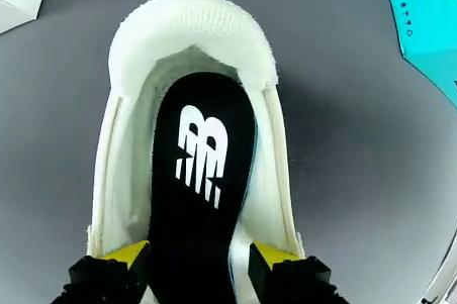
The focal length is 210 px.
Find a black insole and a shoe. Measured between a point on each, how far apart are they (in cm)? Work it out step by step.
Black insole: at (204, 131), depth ~ 11.6 cm
Shoe: at (191, 172), depth ~ 12.3 cm
Difference in the image plane ~ 2.4 cm
Depth difference = 12.3 - 11.6 = 0.7 cm
Straight-line distance = sqrt(difference in the image plane**2 + depth difference**2) = sqrt(2.4**2 + 0.7**2) = 2.5 cm
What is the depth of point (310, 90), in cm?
15.4
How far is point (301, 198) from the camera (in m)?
0.176
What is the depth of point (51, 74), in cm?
14.1
